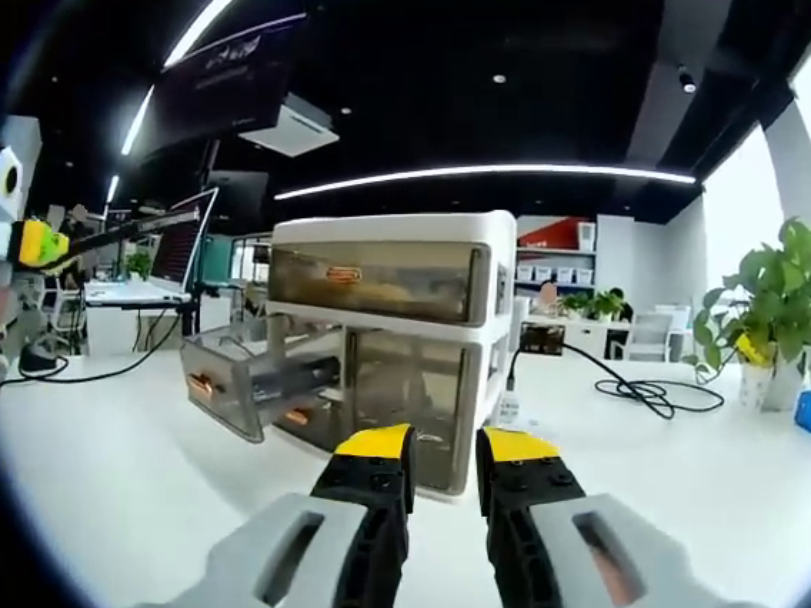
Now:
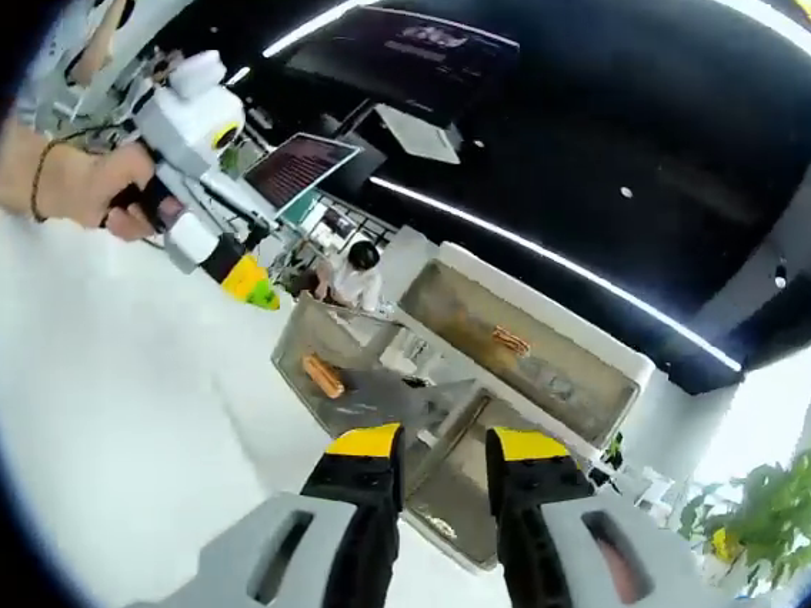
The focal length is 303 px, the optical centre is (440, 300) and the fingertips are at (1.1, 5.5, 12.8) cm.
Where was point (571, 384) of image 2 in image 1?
[425, 279]
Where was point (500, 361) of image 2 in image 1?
[354, 296]
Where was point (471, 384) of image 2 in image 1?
[340, 330]
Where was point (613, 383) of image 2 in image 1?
[461, 255]
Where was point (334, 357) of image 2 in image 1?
[215, 373]
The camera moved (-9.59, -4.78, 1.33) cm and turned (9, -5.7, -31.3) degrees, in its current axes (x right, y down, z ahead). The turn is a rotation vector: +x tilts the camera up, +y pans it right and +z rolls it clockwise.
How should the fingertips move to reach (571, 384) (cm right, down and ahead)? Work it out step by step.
Same point in image 1: (425, 279)
Lens distortion: too large to triangulate
Estimated depth ≈ 21.2 cm
Right of the camera ≈ 10.1 cm
Down from the camera ≈ 6.5 cm
Offset = (right, down, depth) - fingertips = (10.1, 6.5, 21.2) - (1.1, 5.5, 12.8) = (9.0, 1.0, 8.4) cm
Would closing now pinch that exact spot? no
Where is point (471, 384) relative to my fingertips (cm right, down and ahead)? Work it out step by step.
Same point in image 1: (340, 330)
Lens distortion: small
Corrected for the turn = (340, 330) rotated by (-9, 5.7, 31.3) degrees = (356, 327)
Shift in x = 356 - 471 = -115 px
Pixels from centre = 356 - 440 = -84 px
Depth = (focal length · move right - pixels from centre · move ahead) / shift = (303 · (-9.59) - (-84) · 1.33) / (-115) = (-2905.77 - (-111.72)) / (-115) = -2794.05 / (-115) = 24.3 cm
Right of the camera ≈ 2.6 cm
Down from the camera ≈ 7.0 cm
Offset = (right, down, depth) - fingertips = (2.6, 7.0, 24.3) - (1.1, 5.5, 12.8) = (1.5, 1.5, 11.5) cm
Would closing now pinch that exact spot? no
